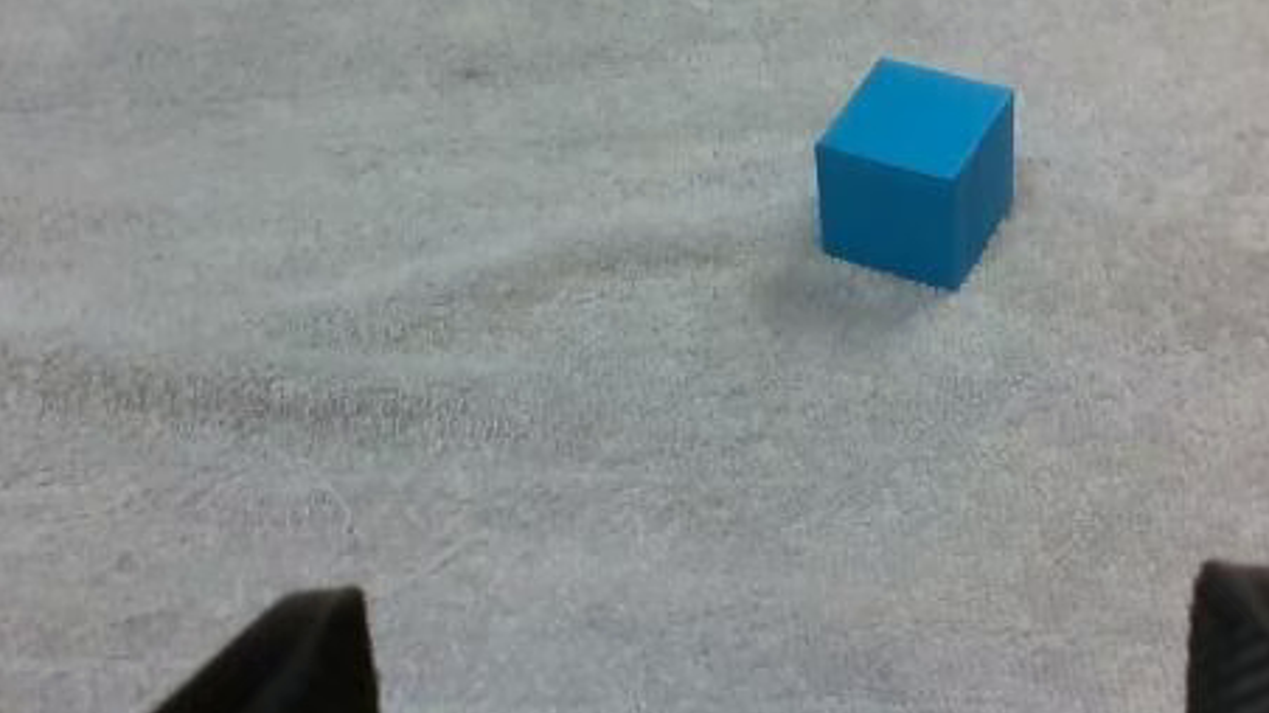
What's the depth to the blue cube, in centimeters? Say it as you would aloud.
Forty-three centimetres

